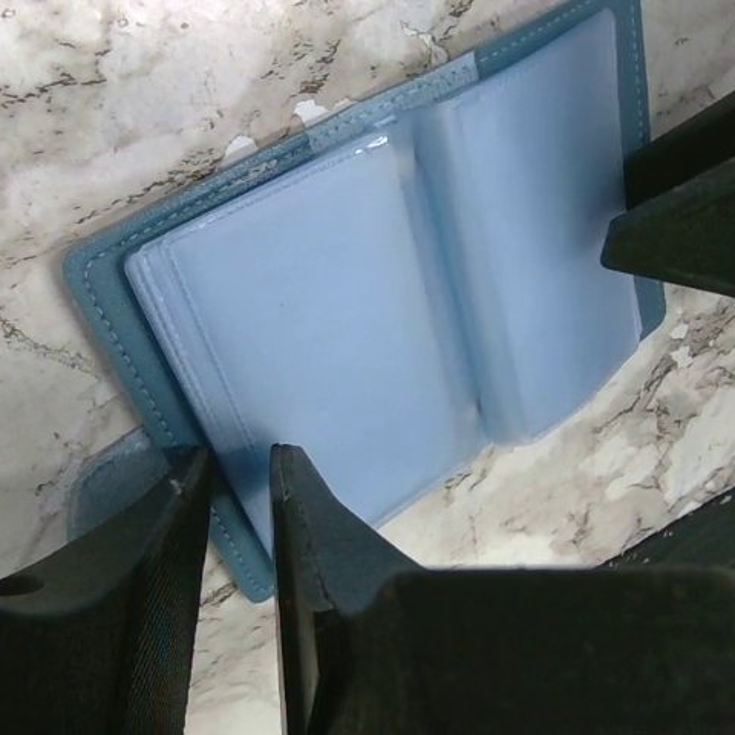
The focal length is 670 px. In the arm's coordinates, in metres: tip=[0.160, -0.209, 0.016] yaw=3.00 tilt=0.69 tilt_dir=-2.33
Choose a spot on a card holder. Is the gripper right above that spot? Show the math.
Card holder: pixel (359, 305)
Where the gripper would land: (238, 456)
Error right in the image: about 0.031 m
Error up in the image: about 0.032 m
Image right, in the arm's axes = (cos(yaw), sin(yaw)) = (cos(3.00), sin(3.00)) = (-0.990, 0.141)
Image up, in the arm's axes = (-sin(yaw), cos(yaw)) = (-0.141, -0.990)
Move = error right * image right + error up * image up = 0.031 * (-0.990, 0.141) + 0.032 * (-0.141, -0.990) = (-0.035, -0.027) m
New position = tip + move = (0.160, -0.209) + (-0.035, -0.027) = (0.125, -0.236) m
Length of the move = sqrt((-0.035)^2 + (-0.027)^2) = 0.044 m
Lined up (within 0.02 m)? 0.044 >= 0.02, so no
